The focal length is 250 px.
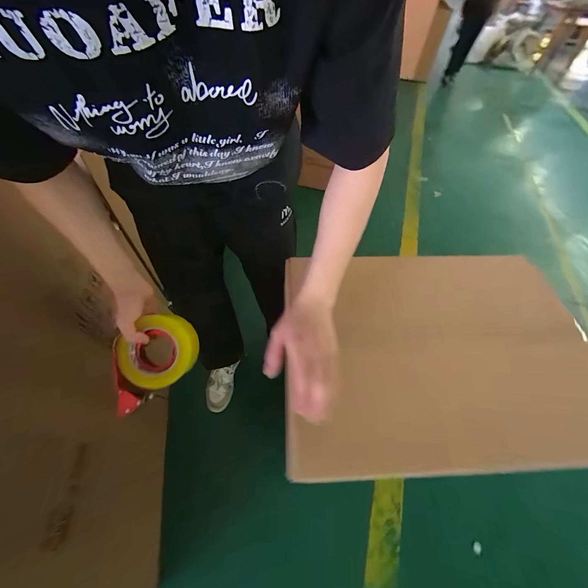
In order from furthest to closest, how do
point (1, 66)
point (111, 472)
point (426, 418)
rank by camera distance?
point (111, 472) > point (426, 418) > point (1, 66)

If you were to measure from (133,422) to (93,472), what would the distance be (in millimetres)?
184

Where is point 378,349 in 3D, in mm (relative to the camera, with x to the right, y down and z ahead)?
(221, 144, 661)

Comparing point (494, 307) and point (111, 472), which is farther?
point (111, 472)

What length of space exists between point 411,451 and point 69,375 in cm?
78.5

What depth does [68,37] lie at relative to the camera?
0.603 feet

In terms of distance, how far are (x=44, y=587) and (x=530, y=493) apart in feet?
5.379

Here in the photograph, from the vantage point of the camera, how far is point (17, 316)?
48.0 centimetres

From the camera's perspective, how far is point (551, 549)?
95.8cm

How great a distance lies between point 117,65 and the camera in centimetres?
20.6

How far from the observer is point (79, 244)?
1.302 feet

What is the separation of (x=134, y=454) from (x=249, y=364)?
0.714 m

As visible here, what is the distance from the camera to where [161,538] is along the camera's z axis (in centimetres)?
83.4

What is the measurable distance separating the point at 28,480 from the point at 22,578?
0.179m

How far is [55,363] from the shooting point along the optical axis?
1.724 feet

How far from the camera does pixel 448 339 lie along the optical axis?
1.893 ft

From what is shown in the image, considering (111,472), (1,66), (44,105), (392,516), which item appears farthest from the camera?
(392,516)

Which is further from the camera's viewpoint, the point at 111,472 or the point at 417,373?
the point at 111,472

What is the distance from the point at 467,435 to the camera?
0.514 meters

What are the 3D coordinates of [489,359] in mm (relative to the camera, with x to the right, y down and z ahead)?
(395, 132, 511)

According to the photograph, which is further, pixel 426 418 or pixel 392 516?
pixel 392 516

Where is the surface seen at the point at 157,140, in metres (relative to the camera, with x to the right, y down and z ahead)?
(-0.152, -0.171, 0.283)

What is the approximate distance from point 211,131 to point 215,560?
1.400 metres
